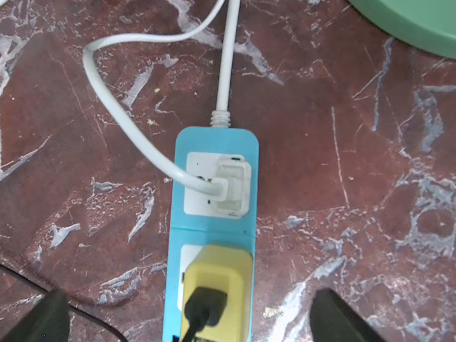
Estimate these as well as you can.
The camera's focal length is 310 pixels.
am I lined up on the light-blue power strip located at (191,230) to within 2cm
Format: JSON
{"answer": false}
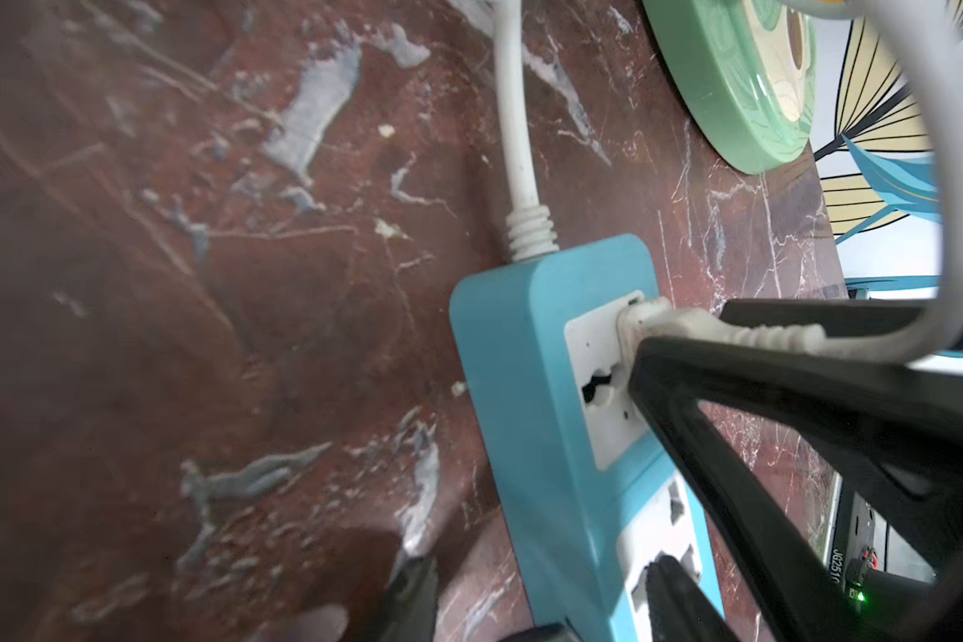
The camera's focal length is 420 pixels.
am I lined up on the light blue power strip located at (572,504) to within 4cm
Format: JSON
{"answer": true}
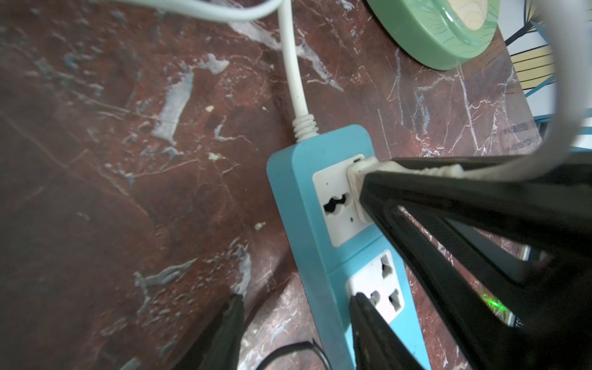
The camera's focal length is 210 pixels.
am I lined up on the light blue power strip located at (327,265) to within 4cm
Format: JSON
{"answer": true}
